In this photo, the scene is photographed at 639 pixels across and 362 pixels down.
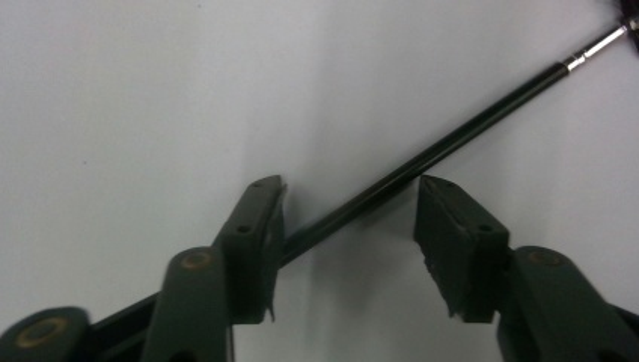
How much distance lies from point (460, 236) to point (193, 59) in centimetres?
9.2

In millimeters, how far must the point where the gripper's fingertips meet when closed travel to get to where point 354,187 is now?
10

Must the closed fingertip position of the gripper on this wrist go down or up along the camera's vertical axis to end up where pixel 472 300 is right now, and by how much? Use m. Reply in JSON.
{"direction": "down", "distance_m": 0.017}

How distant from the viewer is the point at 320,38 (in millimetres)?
103

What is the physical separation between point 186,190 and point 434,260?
0.077 meters

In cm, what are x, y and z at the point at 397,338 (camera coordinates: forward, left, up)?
(10.9, -2.6, -5.3)

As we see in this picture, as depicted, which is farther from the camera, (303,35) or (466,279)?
(303,35)

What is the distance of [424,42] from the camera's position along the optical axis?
0.340 ft

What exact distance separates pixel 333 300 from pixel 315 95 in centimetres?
6.7

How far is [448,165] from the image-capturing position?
106 millimetres

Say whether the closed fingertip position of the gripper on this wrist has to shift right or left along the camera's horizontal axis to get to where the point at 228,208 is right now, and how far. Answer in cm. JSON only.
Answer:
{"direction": "left", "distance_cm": 3.9}

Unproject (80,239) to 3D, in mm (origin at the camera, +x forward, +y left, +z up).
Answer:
(105, 78, -19)

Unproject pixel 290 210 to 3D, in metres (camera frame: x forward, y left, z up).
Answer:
(0.106, 0.010, -0.009)

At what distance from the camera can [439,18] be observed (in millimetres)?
103

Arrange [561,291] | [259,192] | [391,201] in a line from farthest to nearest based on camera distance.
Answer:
[391,201] > [259,192] > [561,291]

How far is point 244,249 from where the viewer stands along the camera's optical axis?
0.066 meters

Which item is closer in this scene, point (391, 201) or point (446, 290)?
point (446, 290)

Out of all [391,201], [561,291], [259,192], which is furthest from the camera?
[391,201]

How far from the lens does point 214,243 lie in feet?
0.227

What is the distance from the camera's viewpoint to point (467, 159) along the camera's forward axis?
10.6 centimetres

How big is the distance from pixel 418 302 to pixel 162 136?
0.099 meters

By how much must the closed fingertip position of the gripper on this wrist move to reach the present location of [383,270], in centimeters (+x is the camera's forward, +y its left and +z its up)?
(-0.6, -1.1, -2.2)

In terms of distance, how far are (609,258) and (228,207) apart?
0.128 metres

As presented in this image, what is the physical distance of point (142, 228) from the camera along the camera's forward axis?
10.6 centimetres

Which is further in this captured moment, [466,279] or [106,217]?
[106,217]

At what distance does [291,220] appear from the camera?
0.106 m
